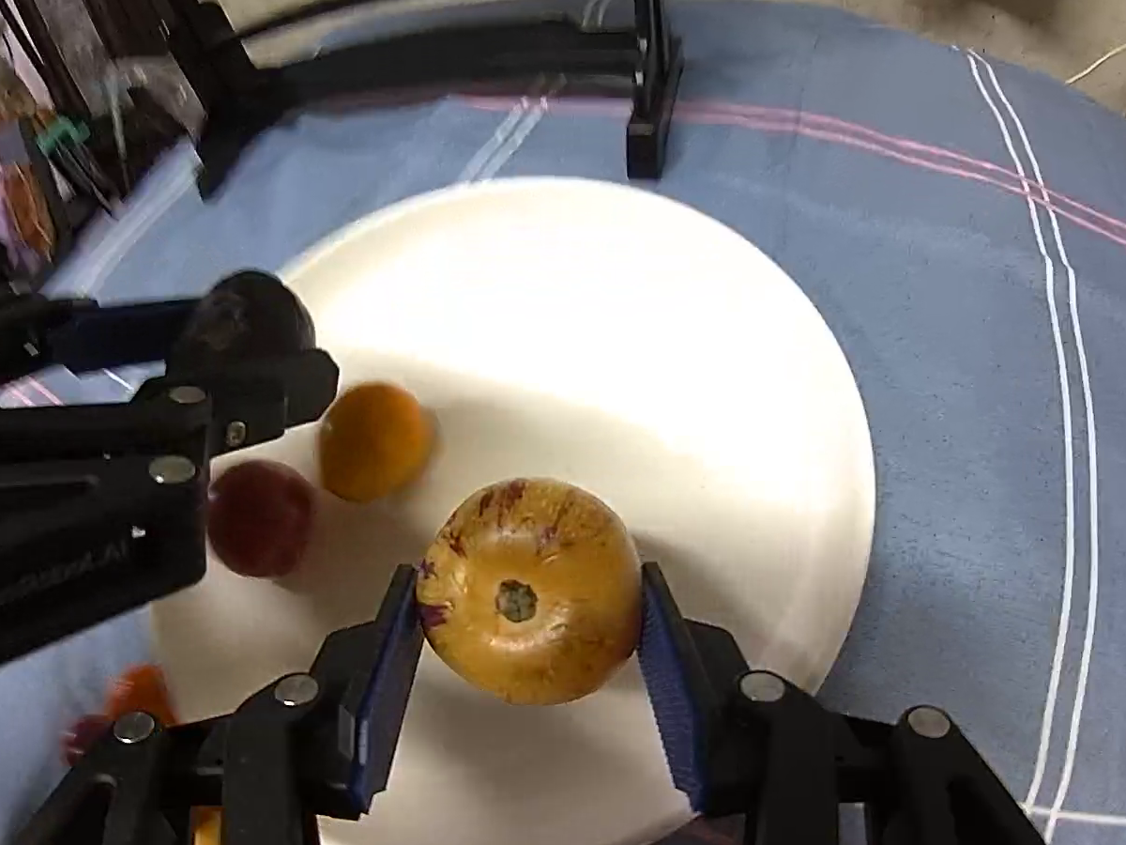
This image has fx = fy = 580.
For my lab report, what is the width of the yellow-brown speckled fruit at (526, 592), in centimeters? Around 4.3 centimeters across.
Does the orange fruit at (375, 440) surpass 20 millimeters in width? Yes.
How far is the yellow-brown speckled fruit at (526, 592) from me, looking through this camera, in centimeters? The depth is 9.9 centimeters.
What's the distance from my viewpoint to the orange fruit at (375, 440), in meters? Estimated at 0.179 meters.
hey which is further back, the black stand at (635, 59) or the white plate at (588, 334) That would be the black stand.
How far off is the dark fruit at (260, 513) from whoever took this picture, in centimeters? I'd estimate 17.3 centimeters.
